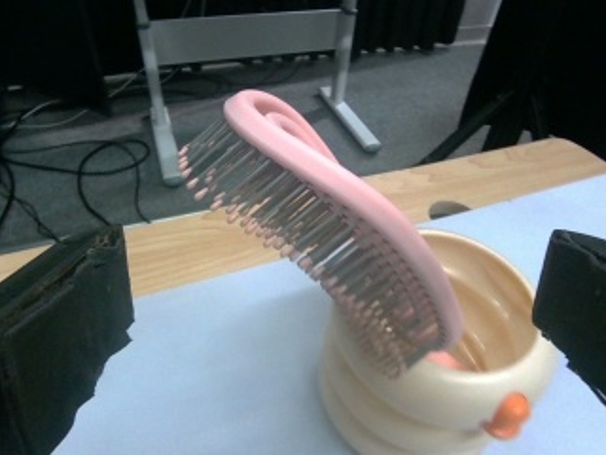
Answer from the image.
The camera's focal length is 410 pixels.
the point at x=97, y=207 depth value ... 126 centimetres
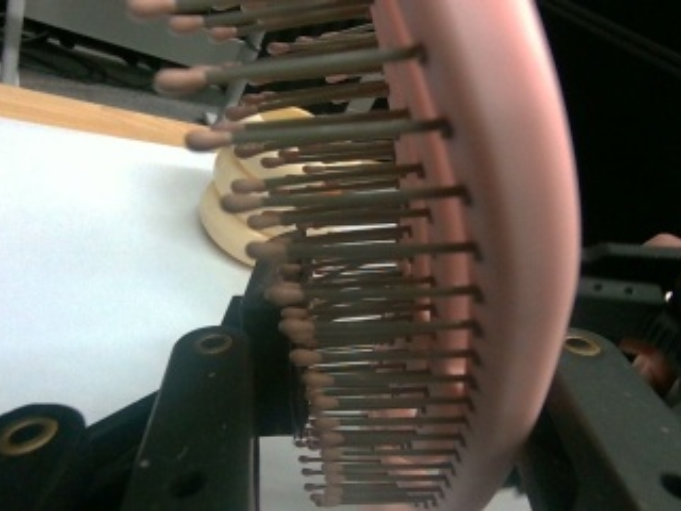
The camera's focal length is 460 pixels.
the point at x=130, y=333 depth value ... 25 centimetres
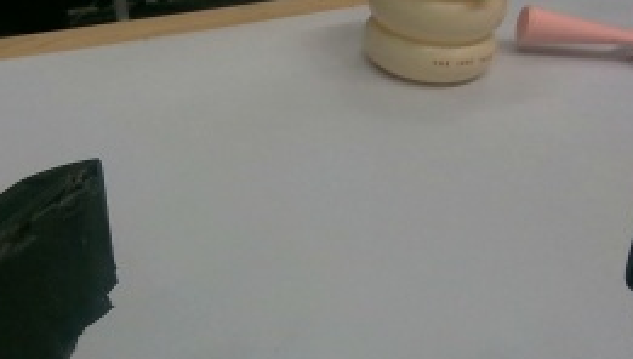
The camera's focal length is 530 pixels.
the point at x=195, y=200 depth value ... 27 centimetres
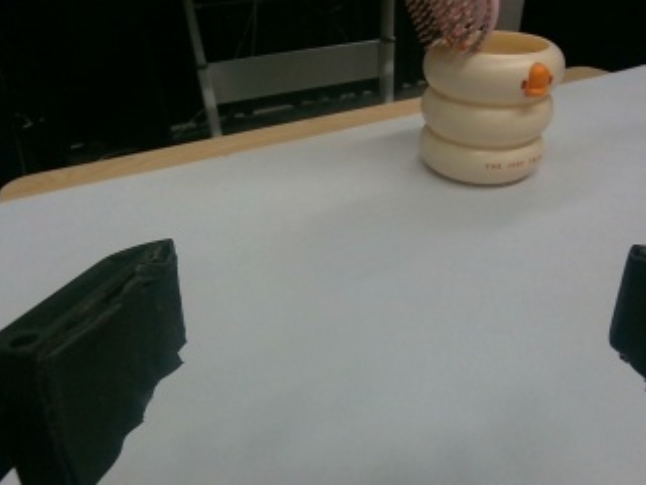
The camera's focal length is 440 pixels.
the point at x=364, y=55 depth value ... 176 centimetres
